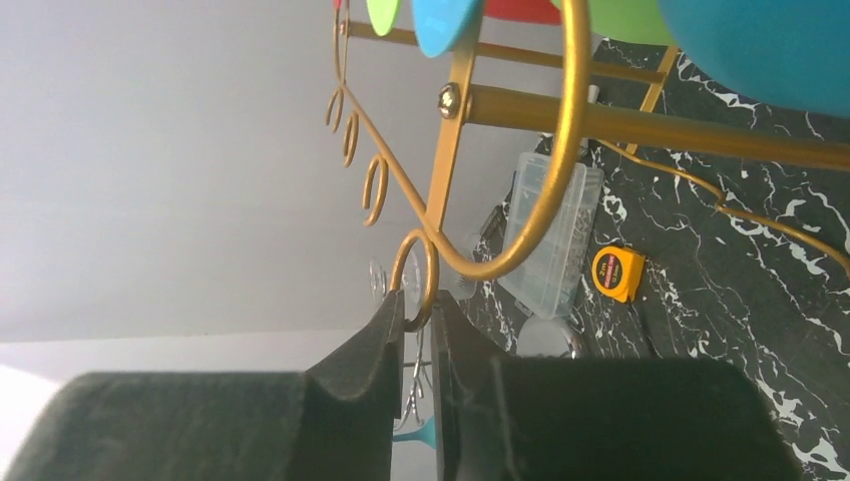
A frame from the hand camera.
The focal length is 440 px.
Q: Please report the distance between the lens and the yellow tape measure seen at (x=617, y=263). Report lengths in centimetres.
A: 47.2 centimetres
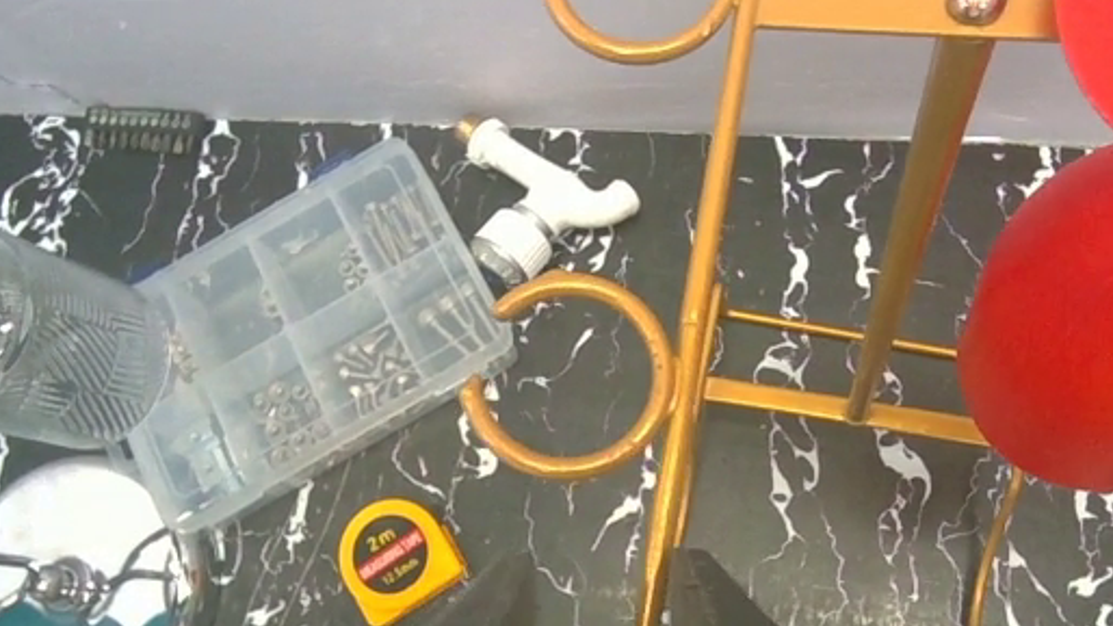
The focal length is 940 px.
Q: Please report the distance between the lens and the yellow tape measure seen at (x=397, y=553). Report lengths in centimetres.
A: 47.5 centimetres
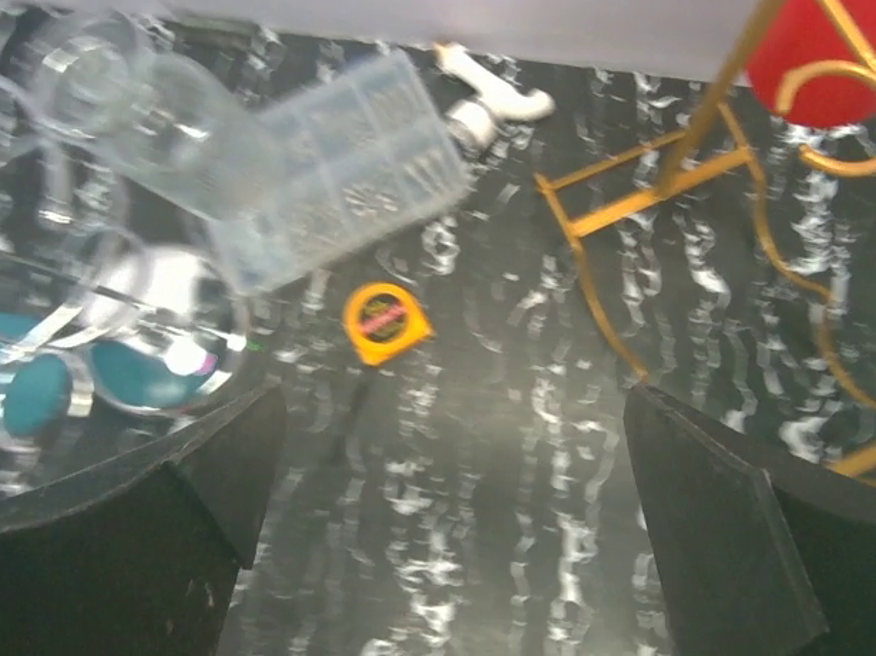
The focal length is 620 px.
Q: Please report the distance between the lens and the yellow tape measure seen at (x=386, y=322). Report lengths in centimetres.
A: 48.2 centimetres
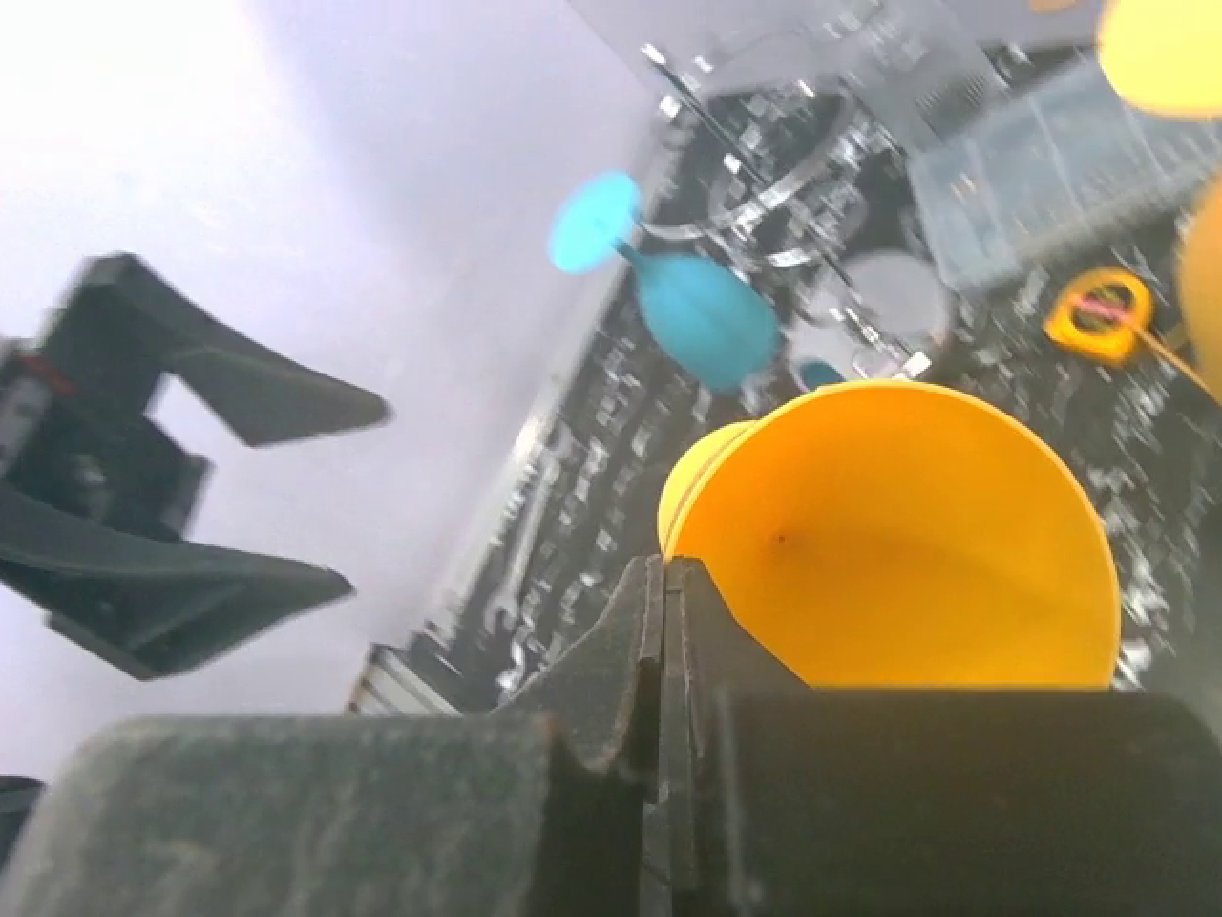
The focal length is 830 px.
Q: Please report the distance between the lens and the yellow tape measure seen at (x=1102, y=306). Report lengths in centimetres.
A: 54.3 centimetres
